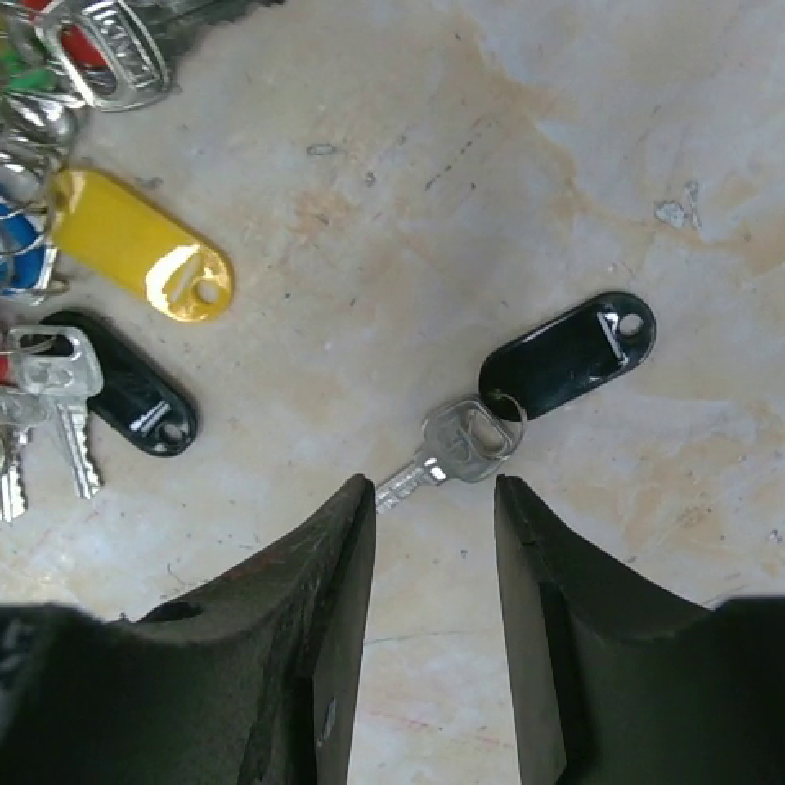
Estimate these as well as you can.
Placing cropped thumbnails of the black-tagged key seen at [602, 339] and the silver key seen at [67, 380] side by side in their original left-to-right order, which would be at the right end, the black-tagged key seen at [602, 339] or the silver key seen at [67, 380]? -> The black-tagged key.
Suppose someone at the camera is told the black-tagged key seen at [602, 339] is leftward of the yellow tag seen at [115, 233]. Were they told the truth? -> No.
With pixel x growing to the right, is the yellow tag seen at [115, 233]'s x-coordinate larger or smaller than the gripper's in the camera image? -> Smaller.
If someone viewed this photo upside down, would the yellow tag seen at [115, 233] look lower than the silver key seen at [67, 380] to them? -> Yes.
